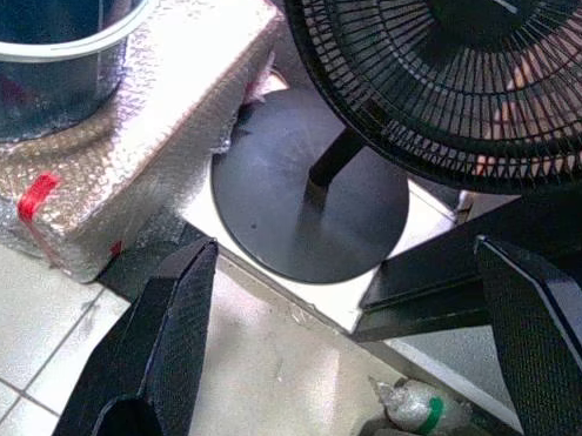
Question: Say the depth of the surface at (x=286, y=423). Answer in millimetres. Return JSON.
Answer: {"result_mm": 736}

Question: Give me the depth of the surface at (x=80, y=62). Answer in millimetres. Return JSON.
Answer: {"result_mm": 377}

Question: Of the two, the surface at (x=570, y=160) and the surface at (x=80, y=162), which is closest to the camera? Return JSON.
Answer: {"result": "surface at (x=570, y=160)"}

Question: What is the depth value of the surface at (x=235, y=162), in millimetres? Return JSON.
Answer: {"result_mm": 749}

